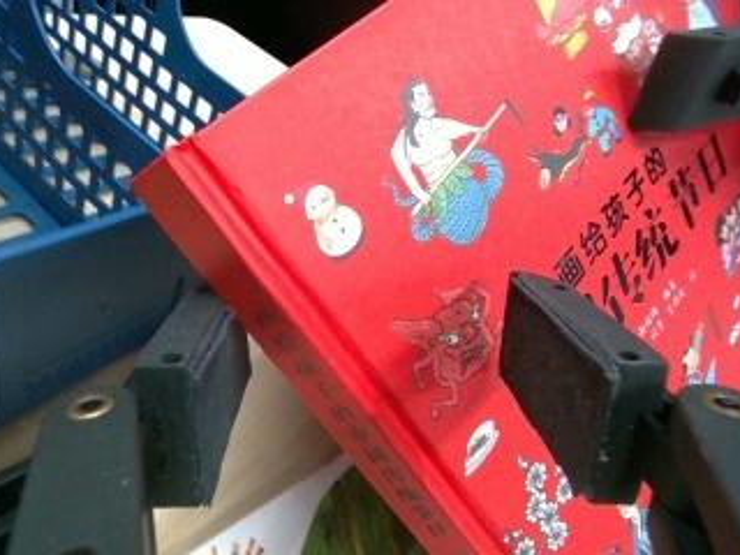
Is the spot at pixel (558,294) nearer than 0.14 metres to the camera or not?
yes
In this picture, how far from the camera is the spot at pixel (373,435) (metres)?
0.088 metres
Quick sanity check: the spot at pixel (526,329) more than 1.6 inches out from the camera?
yes
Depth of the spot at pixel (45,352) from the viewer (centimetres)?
17.3 centimetres
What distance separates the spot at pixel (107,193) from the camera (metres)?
0.283 metres
